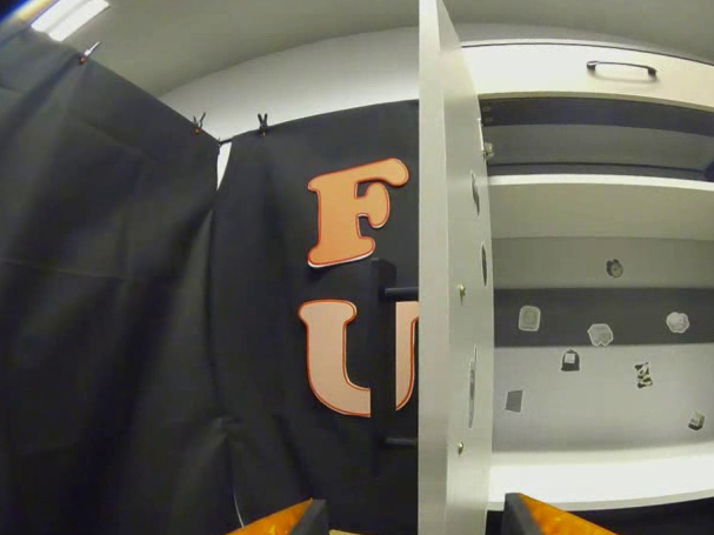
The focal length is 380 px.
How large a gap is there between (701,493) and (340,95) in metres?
1.482

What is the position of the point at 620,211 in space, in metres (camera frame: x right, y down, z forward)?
(0.430, -0.129, 0.514)

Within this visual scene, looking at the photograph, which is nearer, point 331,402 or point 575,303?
point 575,303

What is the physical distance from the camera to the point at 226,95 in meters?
1.393

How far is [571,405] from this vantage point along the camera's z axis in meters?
0.613

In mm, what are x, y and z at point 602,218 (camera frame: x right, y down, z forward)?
(424, -119, 559)

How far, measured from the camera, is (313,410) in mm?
989

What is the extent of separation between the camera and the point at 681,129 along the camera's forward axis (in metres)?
0.448

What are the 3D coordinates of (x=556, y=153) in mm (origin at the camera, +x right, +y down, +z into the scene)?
(396, -288, 671)

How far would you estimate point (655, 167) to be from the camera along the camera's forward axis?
2.039ft

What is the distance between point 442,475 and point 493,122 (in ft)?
2.072

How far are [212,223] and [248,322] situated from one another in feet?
1.354

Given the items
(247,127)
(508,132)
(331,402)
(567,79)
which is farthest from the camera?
(247,127)

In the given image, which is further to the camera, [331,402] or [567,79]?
[331,402]

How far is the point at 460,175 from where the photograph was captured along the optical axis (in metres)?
0.247

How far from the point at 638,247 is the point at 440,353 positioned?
71.9cm

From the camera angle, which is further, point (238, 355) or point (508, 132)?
point (238, 355)

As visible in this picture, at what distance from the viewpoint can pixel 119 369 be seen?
748mm

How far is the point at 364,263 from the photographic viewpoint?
3.360 feet

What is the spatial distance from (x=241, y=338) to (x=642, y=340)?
1055 mm

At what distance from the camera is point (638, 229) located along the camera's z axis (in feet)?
1.925

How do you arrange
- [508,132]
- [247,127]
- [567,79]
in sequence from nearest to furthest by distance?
[567,79] < [508,132] < [247,127]

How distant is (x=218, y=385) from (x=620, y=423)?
1.082 m
